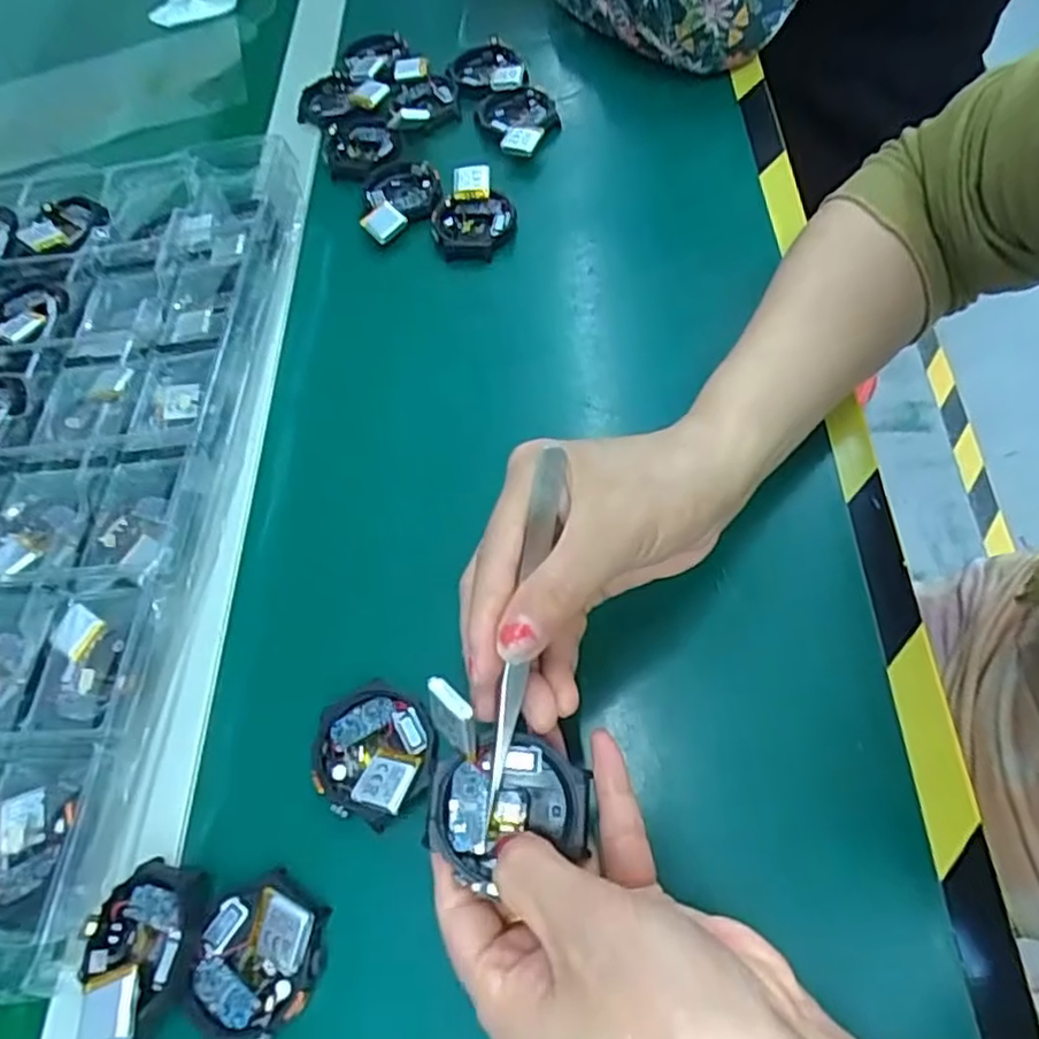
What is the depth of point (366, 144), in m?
0.47
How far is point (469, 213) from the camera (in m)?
0.43
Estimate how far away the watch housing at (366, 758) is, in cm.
29.3
